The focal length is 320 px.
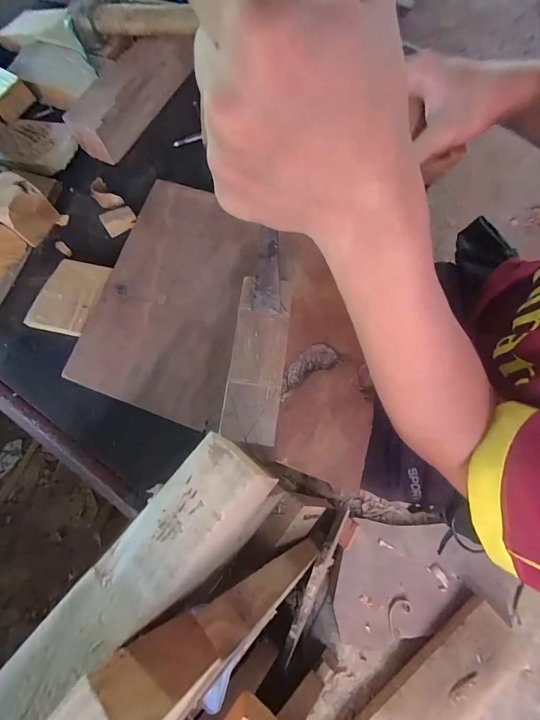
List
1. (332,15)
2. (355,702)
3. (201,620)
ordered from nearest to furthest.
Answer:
(332,15) → (201,620) → (355,702)

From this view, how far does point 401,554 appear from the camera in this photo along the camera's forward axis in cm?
85.9

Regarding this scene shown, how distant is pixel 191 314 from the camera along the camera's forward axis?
290 millimetres

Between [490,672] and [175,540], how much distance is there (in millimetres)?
1029

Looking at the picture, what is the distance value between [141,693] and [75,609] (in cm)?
5.0

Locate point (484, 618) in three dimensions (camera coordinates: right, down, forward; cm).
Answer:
(53.8, 64.9, 81.2)

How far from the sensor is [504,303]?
1.427 feet

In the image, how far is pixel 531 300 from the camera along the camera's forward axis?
0.933 feet

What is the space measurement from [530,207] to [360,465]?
143.4 centimetres

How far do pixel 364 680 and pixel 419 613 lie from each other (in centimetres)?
20.3

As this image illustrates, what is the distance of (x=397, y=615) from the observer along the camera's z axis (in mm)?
816

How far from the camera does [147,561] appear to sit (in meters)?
0.16

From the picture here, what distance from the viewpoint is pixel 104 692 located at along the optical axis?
0.432 feet

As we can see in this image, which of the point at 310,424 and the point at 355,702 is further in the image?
the point at 355,702

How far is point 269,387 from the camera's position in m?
0.24

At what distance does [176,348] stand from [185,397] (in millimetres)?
45

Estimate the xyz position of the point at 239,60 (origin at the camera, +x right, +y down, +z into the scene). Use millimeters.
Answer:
(-9, -90, 97)

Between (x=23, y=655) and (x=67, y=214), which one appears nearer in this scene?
(x=23, y=655)

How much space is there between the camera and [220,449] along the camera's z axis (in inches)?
7.13

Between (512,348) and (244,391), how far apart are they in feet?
0.72

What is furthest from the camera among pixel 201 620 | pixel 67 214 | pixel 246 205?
pixel 67 214

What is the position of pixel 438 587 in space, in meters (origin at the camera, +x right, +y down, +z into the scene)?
(0.438, 0.591, 0.839)

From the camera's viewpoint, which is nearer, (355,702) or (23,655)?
(23,655)
